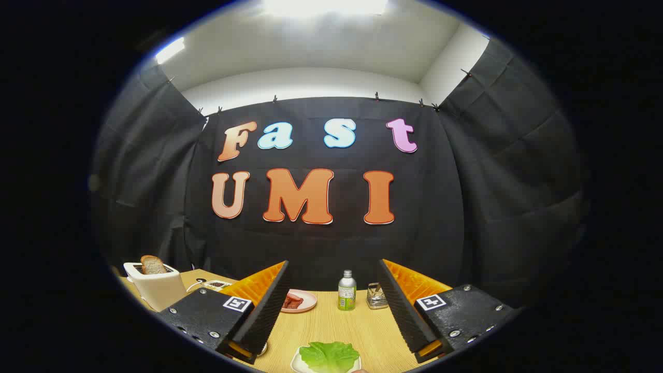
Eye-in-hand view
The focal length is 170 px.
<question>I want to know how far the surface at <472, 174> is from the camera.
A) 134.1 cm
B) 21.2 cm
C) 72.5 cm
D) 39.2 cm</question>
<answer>C</answer>
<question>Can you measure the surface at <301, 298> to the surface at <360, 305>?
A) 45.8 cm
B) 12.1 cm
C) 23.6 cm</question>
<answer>C</answer>
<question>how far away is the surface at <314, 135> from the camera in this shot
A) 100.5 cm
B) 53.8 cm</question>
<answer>A</answer>
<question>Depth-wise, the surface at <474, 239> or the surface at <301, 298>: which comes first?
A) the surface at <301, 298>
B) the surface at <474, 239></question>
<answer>A</answer>
